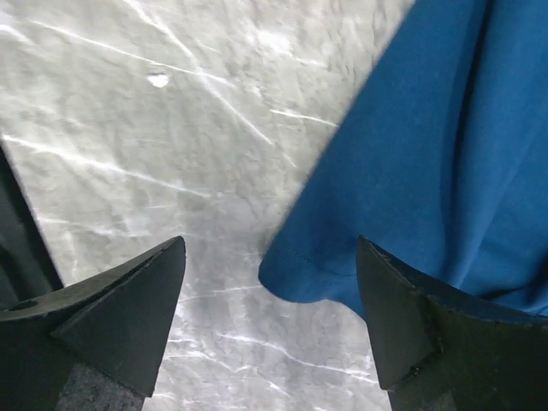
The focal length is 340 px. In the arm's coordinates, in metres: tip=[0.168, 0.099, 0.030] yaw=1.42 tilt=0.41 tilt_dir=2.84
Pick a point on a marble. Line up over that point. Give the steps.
Marble: pixel (160, 120)
Spot straight below the gripper: (267, 217)
Error right in the picture ≈ -0.046 m
Error up in the picture ≈ 0.051 m
Picture right, in the arm's axes = (cos(yaw), sin(yaw)) = (cos(1.42), sin(1.42)) = (0.150, 0.989)
Picture up, in the arm's axes = (-sin(yaw), cos(yaw)) = (-0.989, 0.150)
Move = error right × picture right + error up × picture up = -0.046 × (0.150, 0.989) + 0.051 × (-0.989, 0.150) = (-0.057, -0.038) m
Target = tip + move = (0.168, 0.099) + (-0.057, -0.038) = (0.111, 0.061) m
Distance to move = √((-0.057)² + (-0.038)²) = 0.069 m
Lined up already (within 0.02 m)? 0.069 ≥ 0.02, so no
